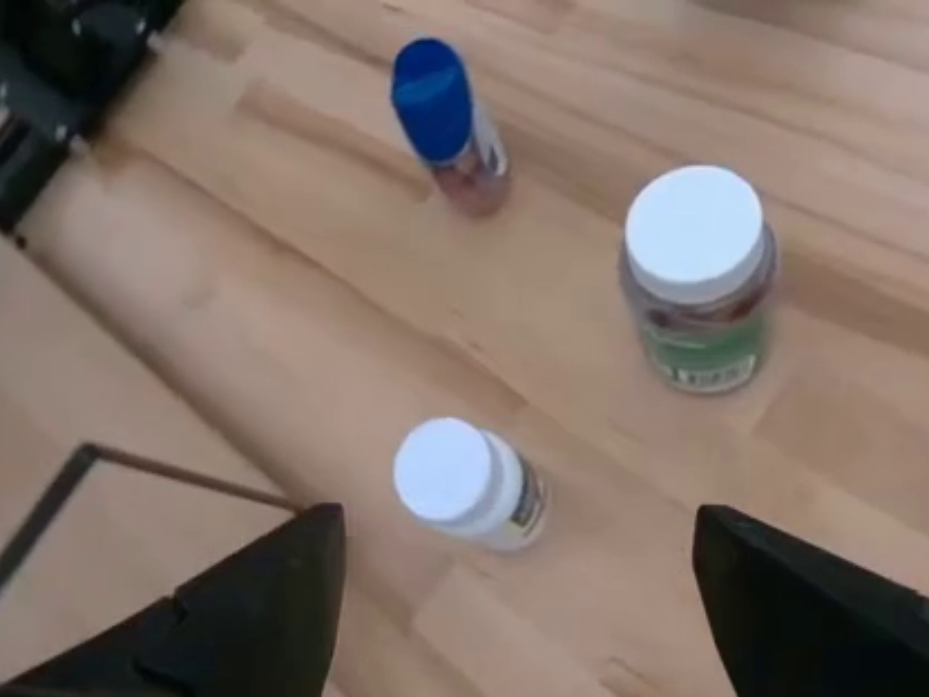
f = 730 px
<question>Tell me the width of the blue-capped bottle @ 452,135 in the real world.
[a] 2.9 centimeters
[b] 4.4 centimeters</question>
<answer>b</answer>
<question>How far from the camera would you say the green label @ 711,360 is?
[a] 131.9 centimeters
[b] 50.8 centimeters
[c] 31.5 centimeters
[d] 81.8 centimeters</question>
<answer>c</answer>
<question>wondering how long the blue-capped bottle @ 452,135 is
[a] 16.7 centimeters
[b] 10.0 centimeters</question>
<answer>b</answer>
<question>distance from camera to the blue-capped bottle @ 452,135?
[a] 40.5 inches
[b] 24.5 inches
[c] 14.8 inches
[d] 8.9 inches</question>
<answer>c</answer>
